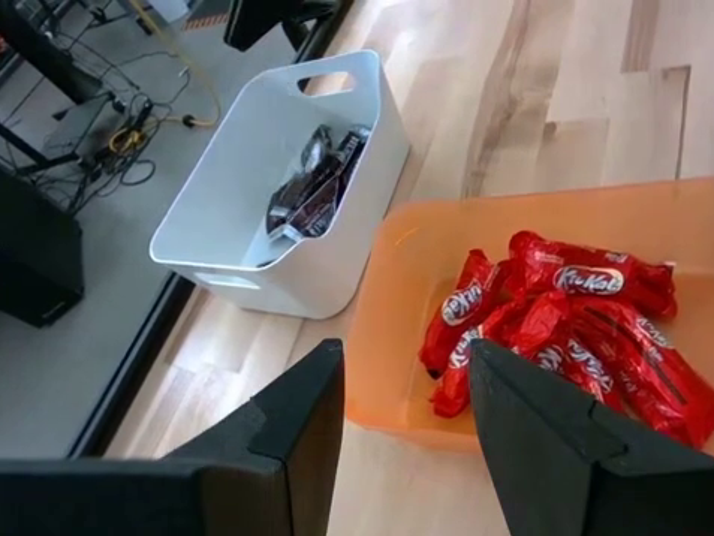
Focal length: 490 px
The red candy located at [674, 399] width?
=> 2.7 cm or so.
